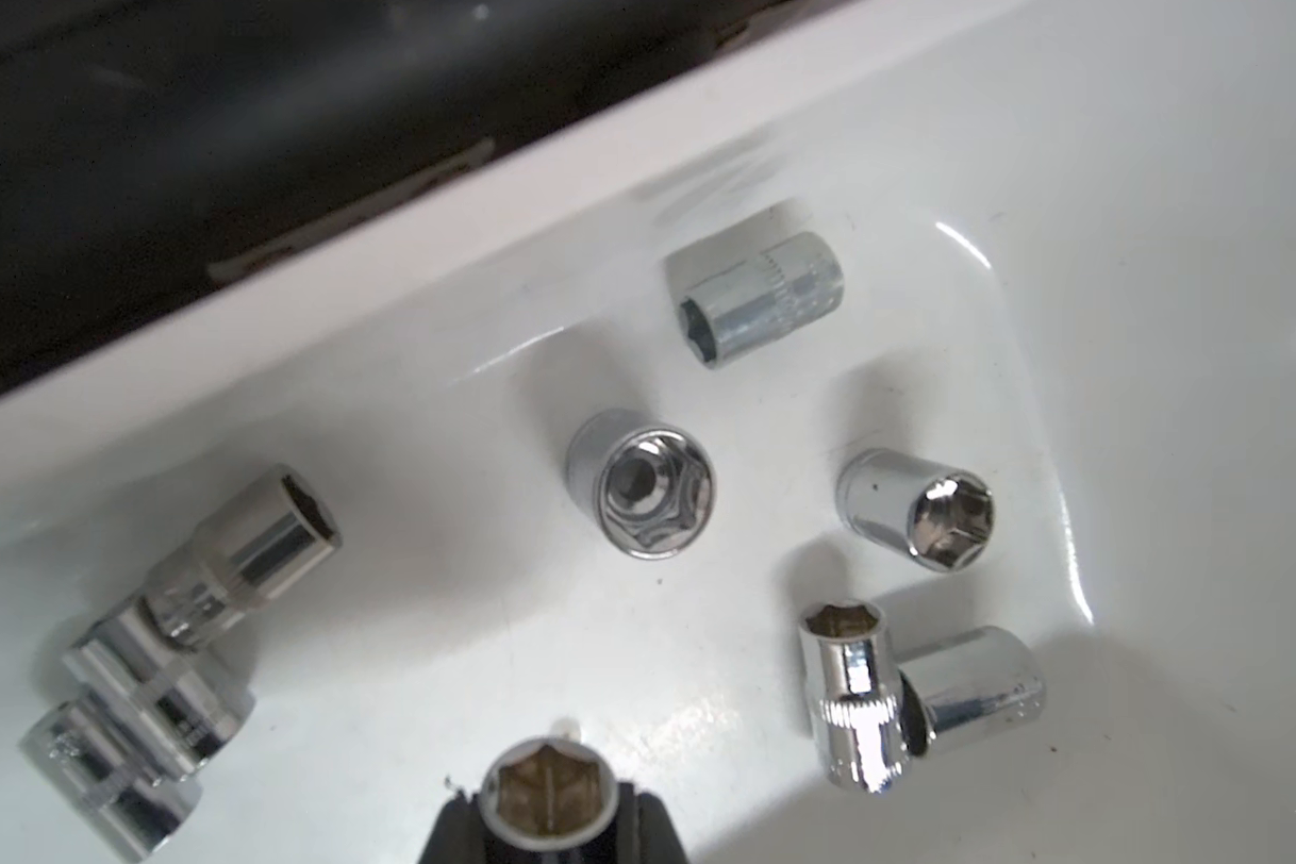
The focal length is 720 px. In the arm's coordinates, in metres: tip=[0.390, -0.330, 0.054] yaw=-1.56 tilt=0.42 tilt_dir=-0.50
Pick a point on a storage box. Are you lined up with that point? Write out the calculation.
Storage box: pixel (1202, 95)
Going straight down, the gripper lands at: (554, 834)
Offset right in the image: about 0.067 m
Offset up in the image: about 0.085 m
Image right, in the arm's axes = (cos(yaw), sin(yaw)) = (cos(-1.56), sin(-1.56)) = (0.011, -1.000)
Image up, in the arm's axes = (-sin(yaw), cos(yaw)) = (1.000, 0.011)
Move = offset right * image right + offset up * image up = 0.067 * (0.011, -1.000) + 0.085 * (1.000, 0.011) = (0.086, -0.066) m
Target = tip + move = (0.390, -0.330) + (0.086, -0.066) = (0.476, -0.396) m
Distance to move = sqrt(0.086^2 + (-0.066)^2) = 0.108 m
Lined up (within 0.02 m)? 0.108 >= 0.02, so no
